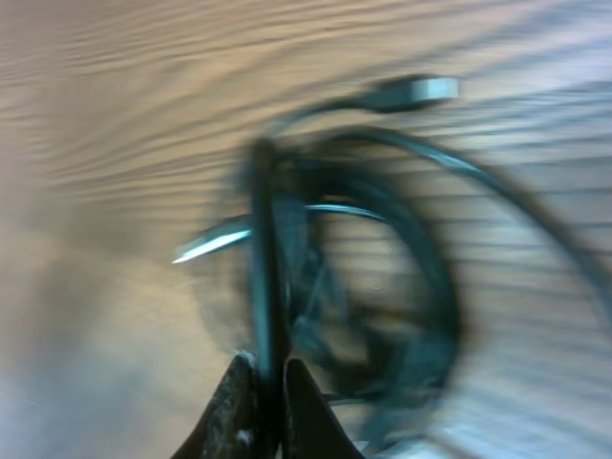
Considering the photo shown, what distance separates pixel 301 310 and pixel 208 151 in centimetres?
9.7

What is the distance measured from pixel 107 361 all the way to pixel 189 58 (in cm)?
21.0

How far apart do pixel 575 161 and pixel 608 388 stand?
6.9 cm

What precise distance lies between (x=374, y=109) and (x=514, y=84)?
0.159 ft

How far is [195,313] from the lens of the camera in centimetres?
22.8

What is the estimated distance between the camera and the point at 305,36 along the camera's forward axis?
0.179 metres

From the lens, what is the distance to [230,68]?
204 mm

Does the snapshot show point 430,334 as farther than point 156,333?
No

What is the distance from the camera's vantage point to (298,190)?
0.183m

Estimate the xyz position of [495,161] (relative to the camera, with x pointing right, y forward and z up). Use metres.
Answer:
(0.063, 0.142, 0.023)

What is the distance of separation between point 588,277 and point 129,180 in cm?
23.8

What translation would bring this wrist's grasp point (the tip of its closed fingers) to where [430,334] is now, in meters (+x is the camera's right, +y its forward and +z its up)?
(0.052, 0.061, -0.004)

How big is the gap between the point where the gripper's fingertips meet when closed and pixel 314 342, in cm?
9.0

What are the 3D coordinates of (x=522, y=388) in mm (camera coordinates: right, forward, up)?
(72, 142, -53)

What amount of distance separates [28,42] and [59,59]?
55mm

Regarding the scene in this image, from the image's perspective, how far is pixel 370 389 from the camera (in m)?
0.170

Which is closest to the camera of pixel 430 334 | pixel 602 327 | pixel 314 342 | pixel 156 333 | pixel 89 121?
pixel 602 327

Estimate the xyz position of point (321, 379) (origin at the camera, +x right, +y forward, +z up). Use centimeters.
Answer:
(0.7, 18.2, -6.5)

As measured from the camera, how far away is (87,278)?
0.953ft

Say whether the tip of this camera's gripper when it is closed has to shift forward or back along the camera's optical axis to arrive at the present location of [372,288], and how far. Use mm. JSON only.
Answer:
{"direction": "forward", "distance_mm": 72}

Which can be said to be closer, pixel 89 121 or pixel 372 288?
pixel 372 288

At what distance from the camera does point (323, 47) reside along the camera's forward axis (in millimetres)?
175

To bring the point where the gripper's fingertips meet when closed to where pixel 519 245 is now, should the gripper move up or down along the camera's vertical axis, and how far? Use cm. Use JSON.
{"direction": "up", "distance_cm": 2.9}

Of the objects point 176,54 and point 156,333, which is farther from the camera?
point 156,333

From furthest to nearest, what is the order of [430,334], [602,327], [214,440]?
[430,334] > [602,327] > [214,440]

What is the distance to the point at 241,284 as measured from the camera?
0.680ft

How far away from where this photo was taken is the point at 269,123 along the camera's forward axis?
0.631ft
